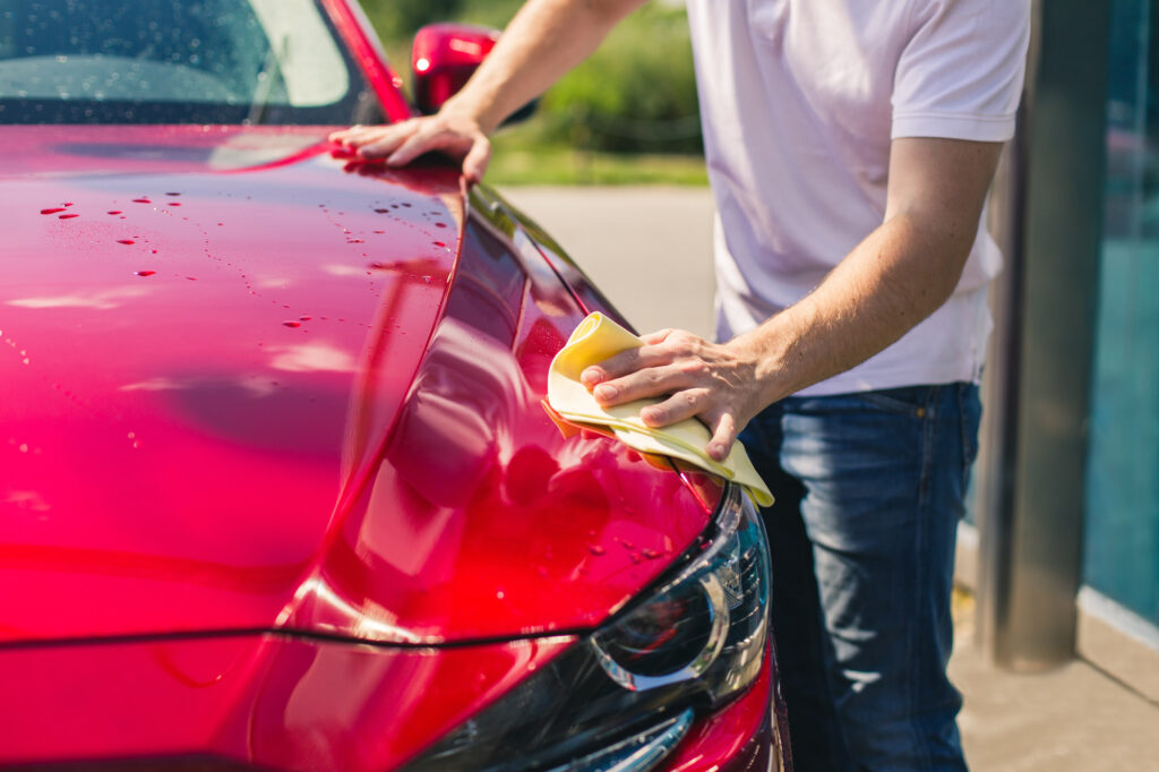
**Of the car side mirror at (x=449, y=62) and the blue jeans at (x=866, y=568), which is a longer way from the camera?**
car side mirror

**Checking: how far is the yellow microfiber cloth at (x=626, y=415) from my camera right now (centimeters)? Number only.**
181.7

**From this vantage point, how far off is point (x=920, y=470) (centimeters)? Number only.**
235.2

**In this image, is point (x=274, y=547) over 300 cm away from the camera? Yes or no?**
No.

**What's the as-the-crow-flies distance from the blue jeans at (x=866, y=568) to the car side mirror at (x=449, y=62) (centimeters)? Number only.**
110.6

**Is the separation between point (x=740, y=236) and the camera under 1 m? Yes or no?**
No.

